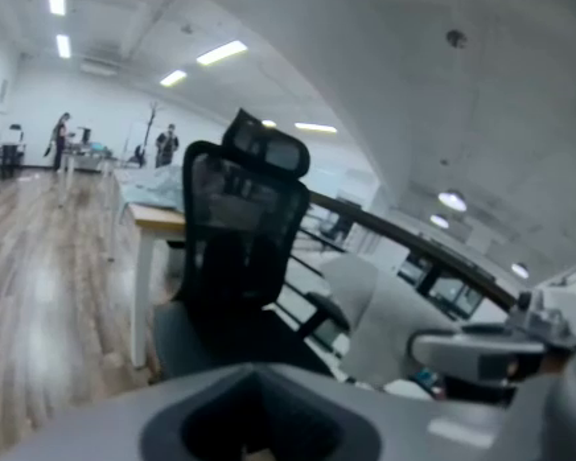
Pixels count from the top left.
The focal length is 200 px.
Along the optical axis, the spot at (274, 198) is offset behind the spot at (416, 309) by 59 centimeters.
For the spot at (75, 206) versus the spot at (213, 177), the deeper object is the spot at (75, 206).
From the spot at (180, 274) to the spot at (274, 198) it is 127 centimeters.
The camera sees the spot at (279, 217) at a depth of 76 centimeters.
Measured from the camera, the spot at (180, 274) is 151 centimeters away.
